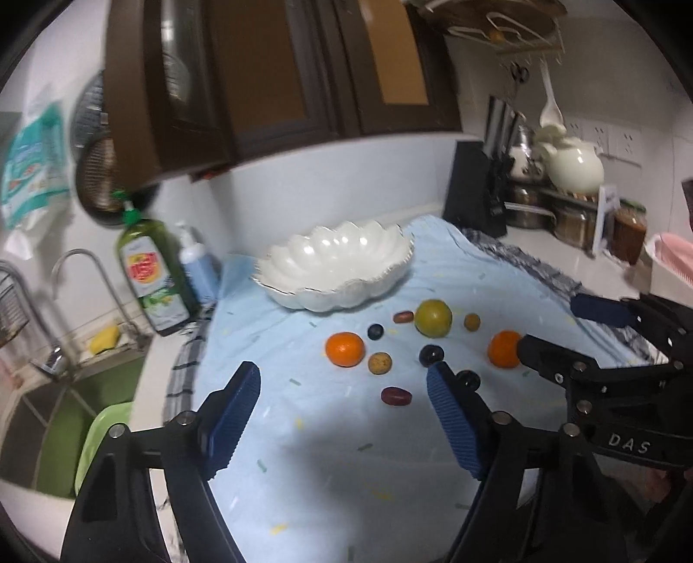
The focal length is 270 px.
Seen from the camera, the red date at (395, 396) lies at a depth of 25.4 cm.
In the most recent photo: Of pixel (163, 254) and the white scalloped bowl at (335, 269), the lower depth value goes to pixel (163, 254).
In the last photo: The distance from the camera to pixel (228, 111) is 51.9 cm.
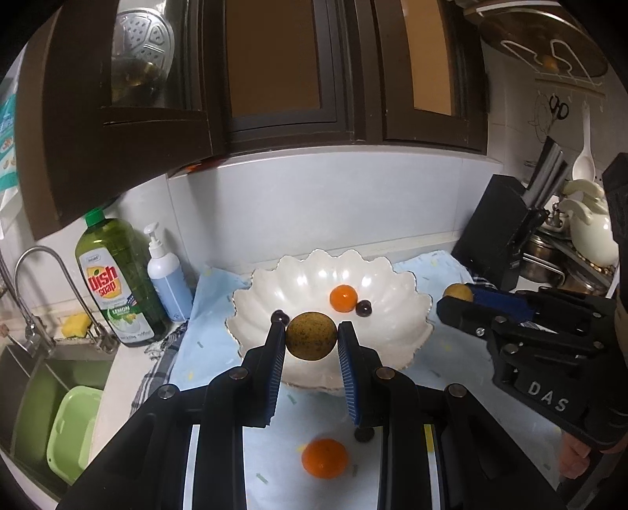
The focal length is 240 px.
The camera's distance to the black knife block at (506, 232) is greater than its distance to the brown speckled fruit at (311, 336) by 22.5 cm.
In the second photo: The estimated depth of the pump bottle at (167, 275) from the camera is 33.8 cm.
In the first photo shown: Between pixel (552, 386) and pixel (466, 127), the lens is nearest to pixel (552, 386).
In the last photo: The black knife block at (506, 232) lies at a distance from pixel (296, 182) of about 40.1 cm.
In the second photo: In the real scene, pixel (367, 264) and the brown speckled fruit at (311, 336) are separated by 33.0 cm, point to point.
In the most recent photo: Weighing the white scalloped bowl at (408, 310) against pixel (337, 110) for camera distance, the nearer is the white scalloped bowl at (408, 310).
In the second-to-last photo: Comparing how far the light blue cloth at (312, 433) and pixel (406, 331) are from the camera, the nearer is the light blue cloth at (312, 433).
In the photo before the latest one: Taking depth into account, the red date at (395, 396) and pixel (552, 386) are 17.8 cm apart.
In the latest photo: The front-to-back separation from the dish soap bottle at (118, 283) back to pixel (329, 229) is 17.1 cm.
